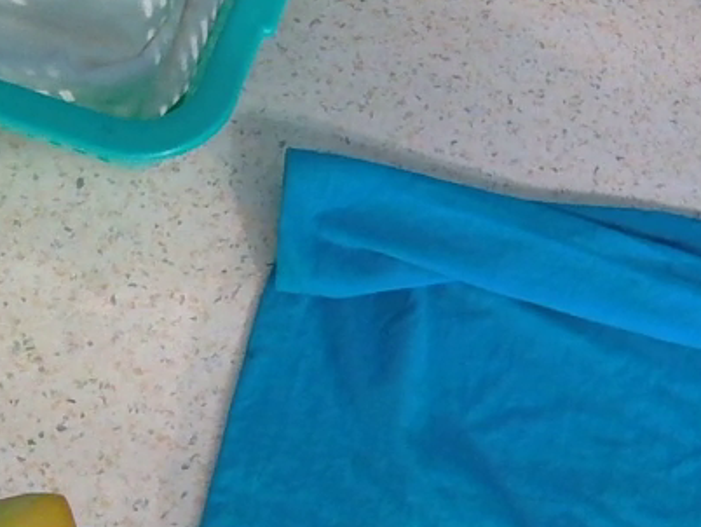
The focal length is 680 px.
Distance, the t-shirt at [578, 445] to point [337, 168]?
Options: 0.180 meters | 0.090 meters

0.180 meters

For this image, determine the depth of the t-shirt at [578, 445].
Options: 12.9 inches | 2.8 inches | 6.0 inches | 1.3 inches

12.9 inches

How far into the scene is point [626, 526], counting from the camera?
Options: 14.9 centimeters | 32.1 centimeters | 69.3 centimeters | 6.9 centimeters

32.1 centimeters

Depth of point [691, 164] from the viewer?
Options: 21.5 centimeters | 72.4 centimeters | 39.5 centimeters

39.5 centimeters

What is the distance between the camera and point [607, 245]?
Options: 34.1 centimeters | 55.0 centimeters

34.1 centimeters

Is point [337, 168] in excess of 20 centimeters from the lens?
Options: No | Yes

Yes

